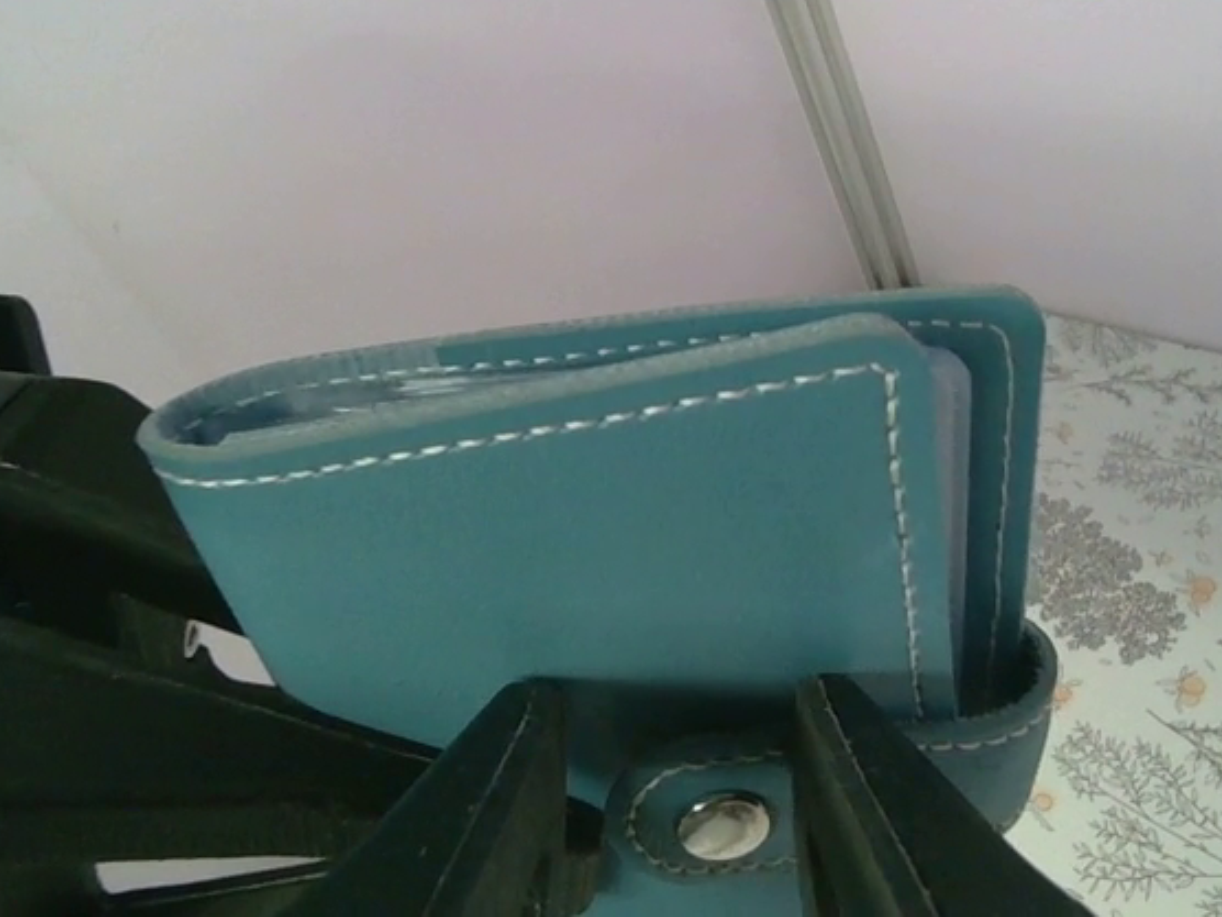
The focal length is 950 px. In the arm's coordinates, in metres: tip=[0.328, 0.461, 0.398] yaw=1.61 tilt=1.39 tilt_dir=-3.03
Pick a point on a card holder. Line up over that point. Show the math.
Card holder: at (671, 509)
Where the gripper would land: (691, 733)
Error right in the image ≈ 0.010 m, ignoring height (the point only appears left of the landing spot because of the viewpoint)
Error up in the image ≈ 0.001 m
Image right, in the arm's axes = (cos(yaw), sin(yaw)) = (cos(1.61), sin(1.61)) = (-0.039, 0.999)
Image up, in the arm's axes = (-sin(yaw), cos(yaw)) = (-0.999, -0.039)
Move = error right · image right + error up · image up = 0.010 · (-0.039, 0.999) + 0.001 · (-0.999, -0.039) = (-0.001, 0.010) m
Target = tip + move = (0.328, 0.461) + (-0.001, 0.010) = (0.327, 0.471) m
Distance to move = √((-0.001)² + 0.010²) = 0.010 m
Lined up before moving (within 0.02 m)? 0.010 < 0.02, so yes
